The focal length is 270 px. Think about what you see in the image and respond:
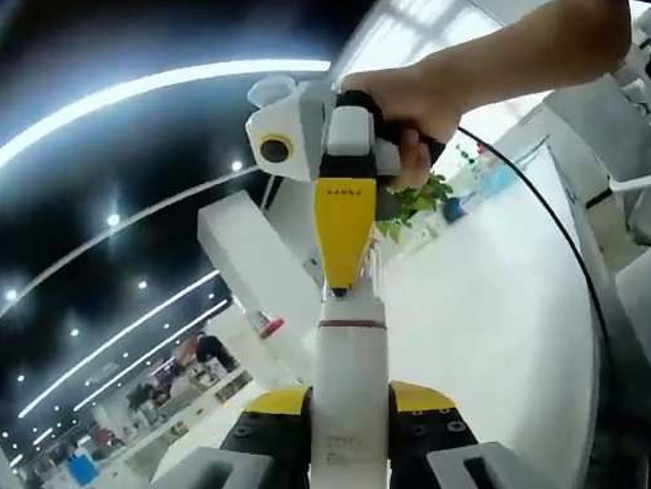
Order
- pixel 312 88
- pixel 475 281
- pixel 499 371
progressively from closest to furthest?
pixel 499 371
pixel 312 88
pixel 475 281

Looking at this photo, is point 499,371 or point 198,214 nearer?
point 499,371

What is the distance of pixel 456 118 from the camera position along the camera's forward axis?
191 millimetres

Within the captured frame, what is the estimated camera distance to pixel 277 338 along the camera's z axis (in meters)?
0.349

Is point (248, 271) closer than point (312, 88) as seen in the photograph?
No

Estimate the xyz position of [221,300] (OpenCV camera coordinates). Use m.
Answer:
(-1.948, 1.012, 4.663)

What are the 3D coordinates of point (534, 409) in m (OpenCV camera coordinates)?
(0.108, 0.085, 0.087)

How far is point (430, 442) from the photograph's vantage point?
0.191ft

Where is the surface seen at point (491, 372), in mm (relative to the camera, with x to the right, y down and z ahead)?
(115, 88, 145)

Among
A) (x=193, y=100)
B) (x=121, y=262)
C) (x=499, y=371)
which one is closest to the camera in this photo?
(x=499, y=371)

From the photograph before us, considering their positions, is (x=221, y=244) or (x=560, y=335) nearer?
(x=560, y=335)

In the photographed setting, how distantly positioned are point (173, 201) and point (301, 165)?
281.1cm

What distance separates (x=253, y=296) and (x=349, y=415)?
282.3 cm

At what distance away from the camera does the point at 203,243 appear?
3190mm

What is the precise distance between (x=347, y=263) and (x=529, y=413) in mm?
127

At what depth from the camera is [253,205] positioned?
3153mm

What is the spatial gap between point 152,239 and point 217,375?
1.776 metres

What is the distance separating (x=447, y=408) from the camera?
7.4 cm

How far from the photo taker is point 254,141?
7.46 inches

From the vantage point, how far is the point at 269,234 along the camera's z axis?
3057 millimetres

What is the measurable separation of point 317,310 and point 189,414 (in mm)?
1727

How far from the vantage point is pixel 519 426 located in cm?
8.6

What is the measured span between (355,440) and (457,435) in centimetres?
3.6
